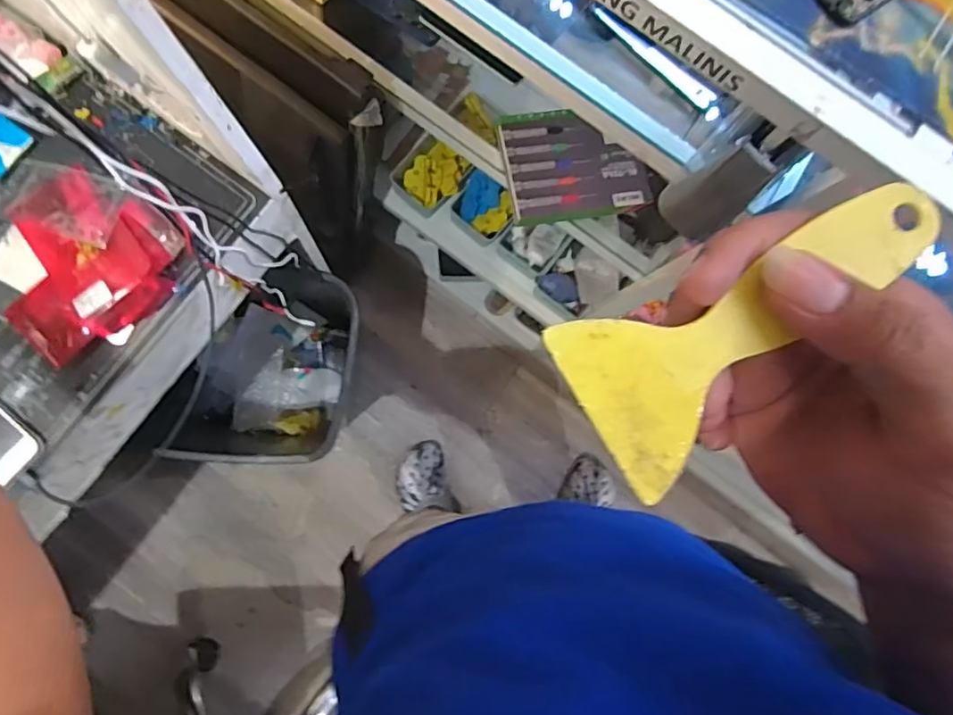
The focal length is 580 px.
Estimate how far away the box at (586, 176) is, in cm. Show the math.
Endpoints: (505, 168), (646, 168)
Real size ~ 19.1 cm
Apparent size = 646 - 505 = 141 px
Distance = focal length * real size / apparent size = 580 * 19.1 / 141 = 78.6 cm
